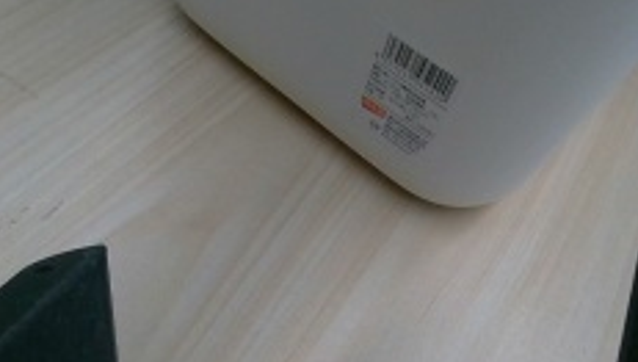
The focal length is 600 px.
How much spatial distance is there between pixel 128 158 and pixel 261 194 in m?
0.047

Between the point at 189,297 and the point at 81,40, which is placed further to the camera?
the point at 81,40

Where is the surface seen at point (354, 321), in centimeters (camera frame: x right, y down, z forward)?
(1.2, 4.5, 19.0)

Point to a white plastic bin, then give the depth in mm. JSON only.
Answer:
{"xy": [501, 29], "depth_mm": 162}

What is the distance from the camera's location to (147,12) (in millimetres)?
255

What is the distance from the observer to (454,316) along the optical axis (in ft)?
0.653

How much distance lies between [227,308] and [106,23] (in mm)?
134

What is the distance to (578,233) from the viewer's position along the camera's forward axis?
235mm

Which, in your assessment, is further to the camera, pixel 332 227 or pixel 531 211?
pixel 531 211

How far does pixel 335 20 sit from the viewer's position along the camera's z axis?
0.645 feet

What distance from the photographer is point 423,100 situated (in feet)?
0.625

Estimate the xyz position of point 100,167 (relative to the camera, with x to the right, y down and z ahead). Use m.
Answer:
(-0.074, -0.004, 0.203)

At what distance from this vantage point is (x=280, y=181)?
0.217 metres

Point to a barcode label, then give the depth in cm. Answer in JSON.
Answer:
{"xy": [407, 92], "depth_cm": 19.3}

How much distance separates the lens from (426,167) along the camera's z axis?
20.7 cm

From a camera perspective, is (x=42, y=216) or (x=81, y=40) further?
(x=81, y=40)

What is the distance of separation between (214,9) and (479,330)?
154 mm

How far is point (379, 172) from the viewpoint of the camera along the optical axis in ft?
0.754

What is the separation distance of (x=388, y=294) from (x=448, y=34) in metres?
0.084
